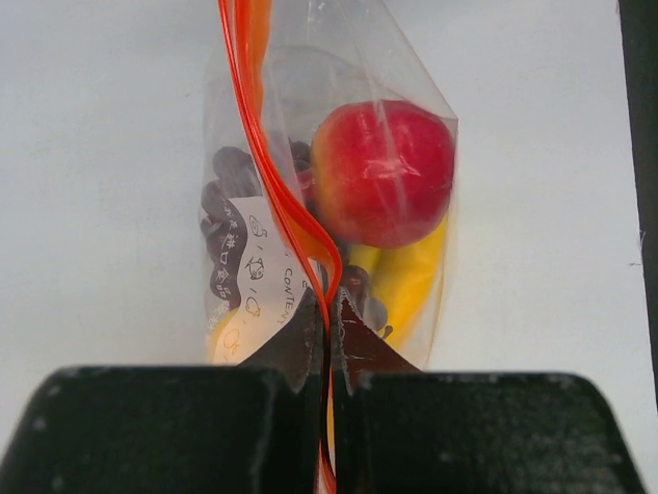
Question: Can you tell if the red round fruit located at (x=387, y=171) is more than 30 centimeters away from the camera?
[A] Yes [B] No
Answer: [B]

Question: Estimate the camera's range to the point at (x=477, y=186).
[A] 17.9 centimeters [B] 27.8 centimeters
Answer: [B]

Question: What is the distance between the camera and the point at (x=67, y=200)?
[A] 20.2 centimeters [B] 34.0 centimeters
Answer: [B]

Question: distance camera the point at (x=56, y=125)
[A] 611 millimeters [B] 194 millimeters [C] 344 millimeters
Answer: [C]

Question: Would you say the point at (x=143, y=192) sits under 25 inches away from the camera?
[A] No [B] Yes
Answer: [B]

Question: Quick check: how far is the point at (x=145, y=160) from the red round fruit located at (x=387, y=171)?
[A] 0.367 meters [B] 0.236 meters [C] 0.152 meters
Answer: [B]

